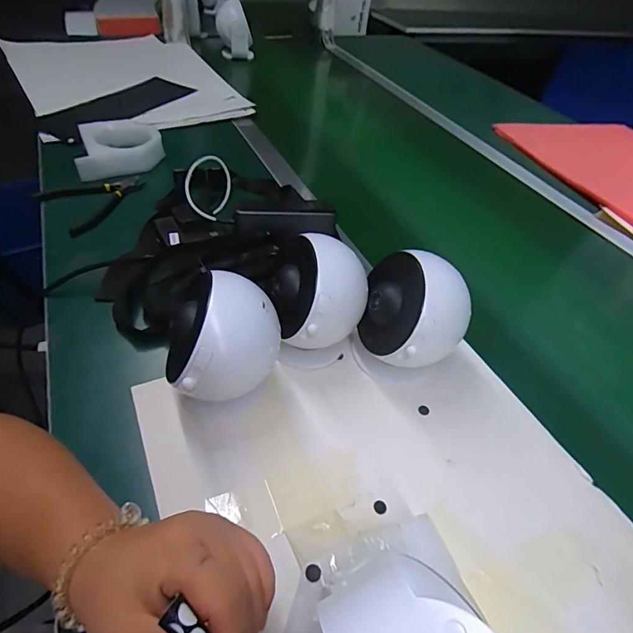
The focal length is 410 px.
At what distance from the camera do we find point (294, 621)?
243 mm

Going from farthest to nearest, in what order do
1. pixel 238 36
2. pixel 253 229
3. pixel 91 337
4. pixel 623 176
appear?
pixel 238 36, pixel 623 176, pixel 253 229, pixel 91 337

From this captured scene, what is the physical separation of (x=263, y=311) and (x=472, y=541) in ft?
0.804

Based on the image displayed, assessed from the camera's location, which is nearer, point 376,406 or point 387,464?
point 387,464

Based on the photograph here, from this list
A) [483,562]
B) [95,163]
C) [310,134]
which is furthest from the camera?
[310,134]

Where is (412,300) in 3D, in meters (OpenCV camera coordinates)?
(0.082, -0.013, 0.357)

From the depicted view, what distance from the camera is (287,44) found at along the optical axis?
1341 mm

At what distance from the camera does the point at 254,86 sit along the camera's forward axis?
1.242m

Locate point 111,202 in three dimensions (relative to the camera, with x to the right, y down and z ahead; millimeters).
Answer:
(-300, -166, 596)

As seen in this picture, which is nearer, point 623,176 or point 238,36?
point 623,176

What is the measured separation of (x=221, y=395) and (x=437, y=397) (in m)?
0.211

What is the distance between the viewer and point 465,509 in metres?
0.338

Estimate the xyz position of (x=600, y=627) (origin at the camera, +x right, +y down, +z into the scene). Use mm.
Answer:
(200, 220, 291)

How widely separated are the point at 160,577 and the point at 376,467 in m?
0.215

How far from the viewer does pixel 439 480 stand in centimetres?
35.3

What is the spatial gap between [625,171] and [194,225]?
96.6 cm

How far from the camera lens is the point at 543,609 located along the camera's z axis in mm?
294

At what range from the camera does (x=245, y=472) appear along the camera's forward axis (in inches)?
13.43

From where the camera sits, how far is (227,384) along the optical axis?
0.329m

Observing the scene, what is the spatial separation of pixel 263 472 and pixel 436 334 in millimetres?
190

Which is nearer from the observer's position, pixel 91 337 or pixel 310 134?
pixel 91 337

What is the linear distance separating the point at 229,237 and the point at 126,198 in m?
0.217

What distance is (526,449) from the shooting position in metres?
0.374
